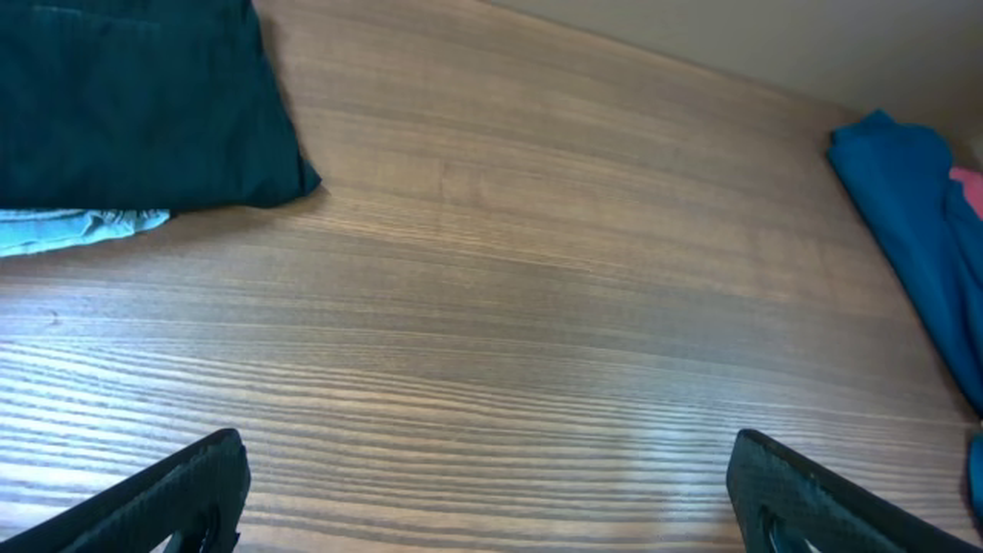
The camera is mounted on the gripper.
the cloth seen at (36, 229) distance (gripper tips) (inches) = 16
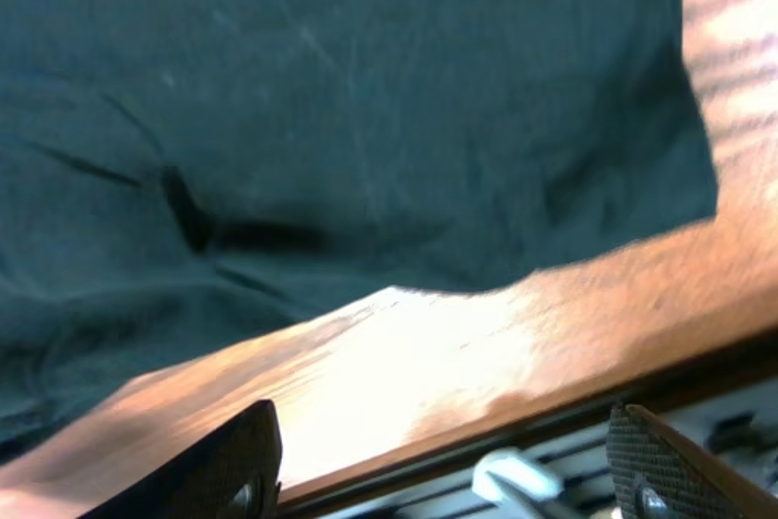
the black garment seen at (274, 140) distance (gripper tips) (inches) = 5
